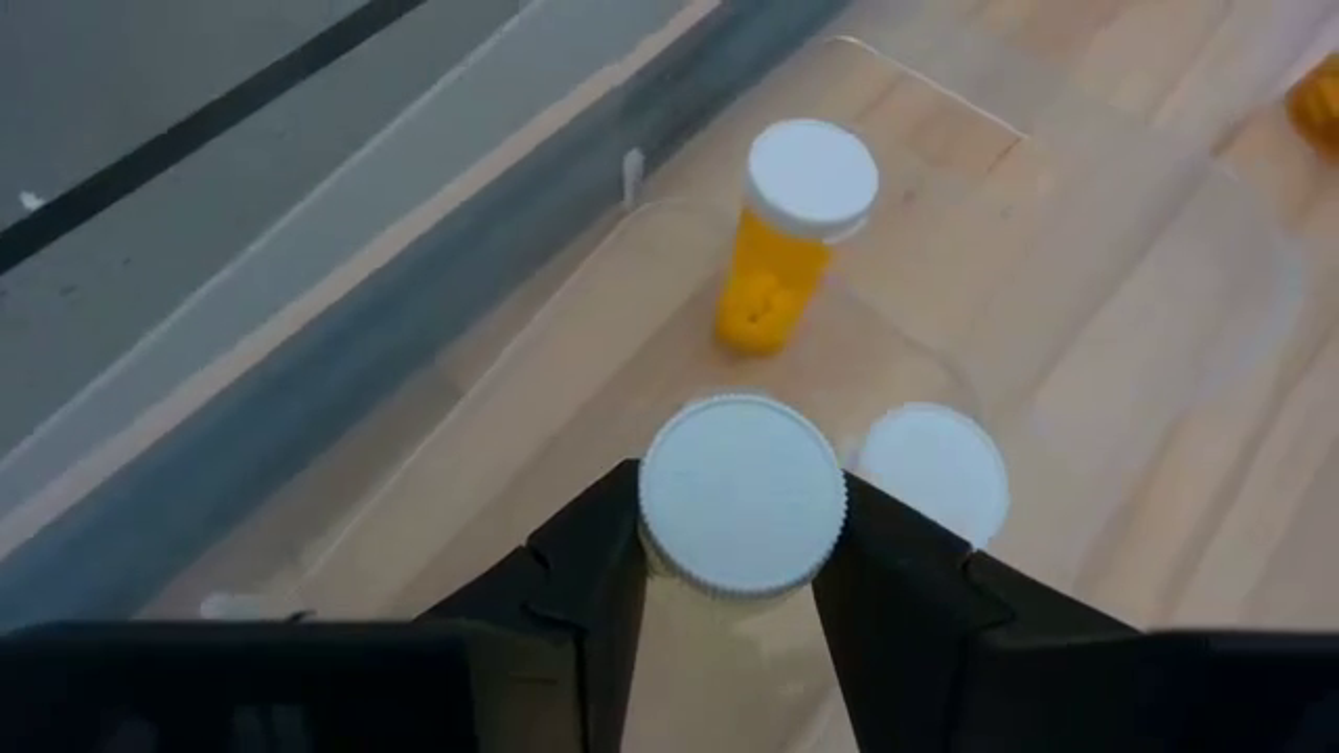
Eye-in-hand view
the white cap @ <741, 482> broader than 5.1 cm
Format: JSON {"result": false}
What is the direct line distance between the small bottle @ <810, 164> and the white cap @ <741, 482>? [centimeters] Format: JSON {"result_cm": 7.0}
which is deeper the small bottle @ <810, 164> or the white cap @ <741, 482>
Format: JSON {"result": "small bottle"}
